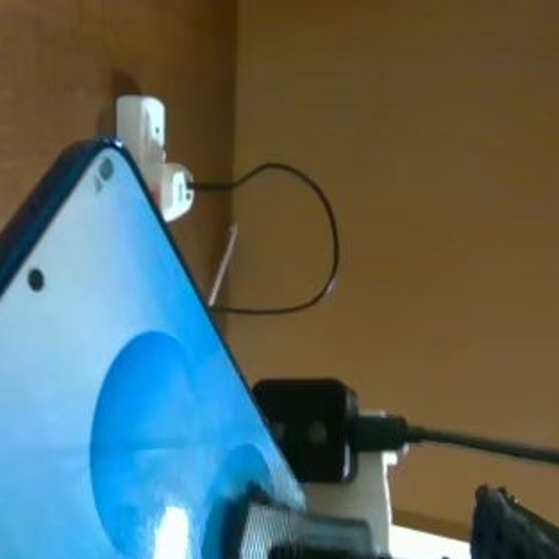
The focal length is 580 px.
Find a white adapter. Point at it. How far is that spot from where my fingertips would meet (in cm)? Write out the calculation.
Where the fingertips would meet: at (232, 520), depth ≈ 9.5 cm
White adapter: at (140, 109), depth ≈ 50.6 cm
Ahead = object depth - fingertip depth = 50.6 - 9.5 = 41.1 cm
Right of the fingertips ≈ -8.5 cm
Down from the fingertips ≈ -21.3 cm
Distance = √(ahead² + right² + down²) = √(41.1² + (-8.5)² + (-21.3)²) = 47.1 cm
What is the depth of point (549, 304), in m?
0.82
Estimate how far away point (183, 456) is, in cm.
12.9
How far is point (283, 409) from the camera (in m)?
0.25
